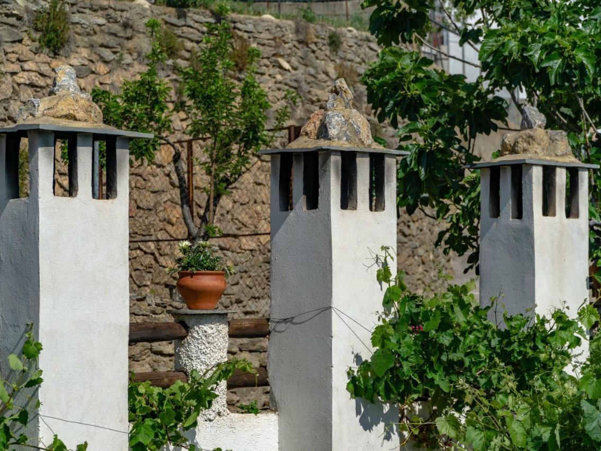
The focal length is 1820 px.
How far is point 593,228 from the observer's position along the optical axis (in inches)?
553

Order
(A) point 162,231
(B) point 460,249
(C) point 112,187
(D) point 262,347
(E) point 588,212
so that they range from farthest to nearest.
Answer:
(A) point 162,231 → (D) point 262,347 → (B) point 460,249 → (E) point 588,212 → (C) point 112,187

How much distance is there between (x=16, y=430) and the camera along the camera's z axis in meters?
7.75

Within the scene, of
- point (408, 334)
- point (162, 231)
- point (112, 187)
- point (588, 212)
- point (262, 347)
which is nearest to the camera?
point (112, 187)

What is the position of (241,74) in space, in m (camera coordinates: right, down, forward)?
(-0.84, -2.14, 25.96)

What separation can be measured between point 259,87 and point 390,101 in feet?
23.6

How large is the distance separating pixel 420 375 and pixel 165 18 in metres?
15.8

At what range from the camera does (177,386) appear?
8.87 m

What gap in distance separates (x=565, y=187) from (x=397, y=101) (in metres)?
4.16

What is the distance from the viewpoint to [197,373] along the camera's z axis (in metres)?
9.31

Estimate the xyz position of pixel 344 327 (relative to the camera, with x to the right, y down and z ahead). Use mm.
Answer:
(224, 521, 9314)

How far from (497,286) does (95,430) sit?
3.81m

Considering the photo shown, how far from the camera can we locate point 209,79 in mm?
20712

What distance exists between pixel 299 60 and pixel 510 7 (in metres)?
12.2

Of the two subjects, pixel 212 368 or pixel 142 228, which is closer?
pixel 212 368

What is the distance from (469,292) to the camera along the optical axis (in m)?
12.0

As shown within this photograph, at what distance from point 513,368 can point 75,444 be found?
11.1ft

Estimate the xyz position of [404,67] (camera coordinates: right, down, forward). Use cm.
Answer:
(84, -129, 1488)

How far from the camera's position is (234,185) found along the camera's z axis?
24.7 m

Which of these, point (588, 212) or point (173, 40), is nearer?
point (588, 212)

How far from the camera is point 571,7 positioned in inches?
590

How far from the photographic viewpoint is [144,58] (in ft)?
79.7

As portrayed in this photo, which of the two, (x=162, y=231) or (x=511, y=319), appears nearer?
(x=511, y=319)
